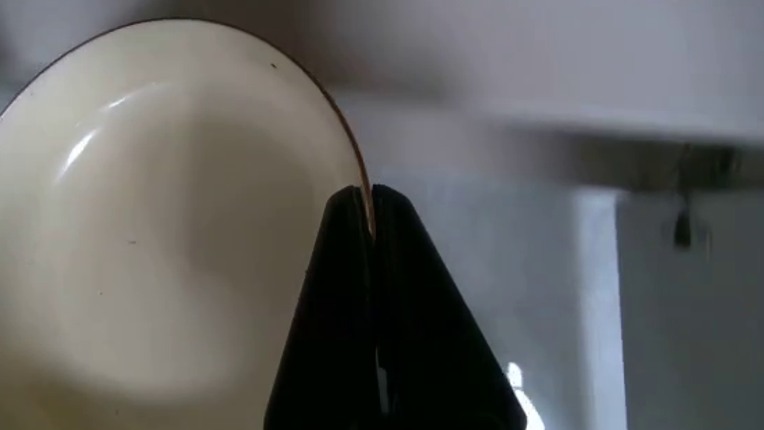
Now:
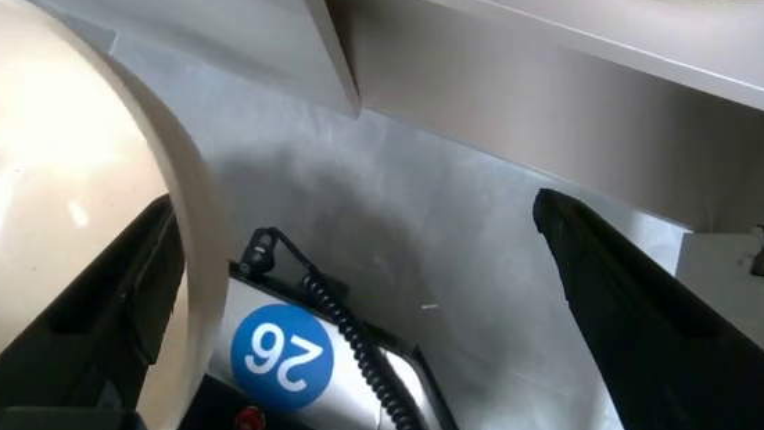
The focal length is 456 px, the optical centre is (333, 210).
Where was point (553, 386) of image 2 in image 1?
[532, 384]
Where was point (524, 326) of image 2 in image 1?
[487, 330]
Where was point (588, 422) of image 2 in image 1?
[577, 412]
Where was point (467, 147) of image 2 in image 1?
[381, 161]
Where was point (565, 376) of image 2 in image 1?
[541, 371]
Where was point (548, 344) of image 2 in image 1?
[515, 343]
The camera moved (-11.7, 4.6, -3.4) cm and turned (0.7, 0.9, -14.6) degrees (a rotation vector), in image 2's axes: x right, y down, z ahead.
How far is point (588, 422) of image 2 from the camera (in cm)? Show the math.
Match in image 1: (577, 412)
Lens distortion: small
With the camera's turn undone = (577, 412) rotated by (-0.7, -0.9, 14.6) degrees = (510, 471)
Parallax in x = 510 - 588 = -78 px
Pixels from centre = 510 - 333 = 177 px
Depth = (focal length * move right - pixels from centre * move ahead) / parallax = (456 * (-11.7) - 177 * (-3.4)) / (-78) = (-5335.2 - (-601.8)) / (-78) = -4733.4 / (-78) = 60.7 cm
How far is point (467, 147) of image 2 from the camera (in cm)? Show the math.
Match in image 1: (381, 161)
Lens distortion: small
With the camera's turn undone = (381, 161) rotated by (-0.7, -0.9, 14.6) degrees = (384, 179)
Parallax in x = 384 - 467 = -83 px
Pixels from centre = 384 - 333 = 51 px
Depth = (focal length * move right - pixels from centre * move ahead) / parallax = (456 * (-11.7) - 51 * (-3.4)) / (-83) = (-5335.2 - (-173.4)) / (-83) = -5161.8 / (-83) = 62.2 cm
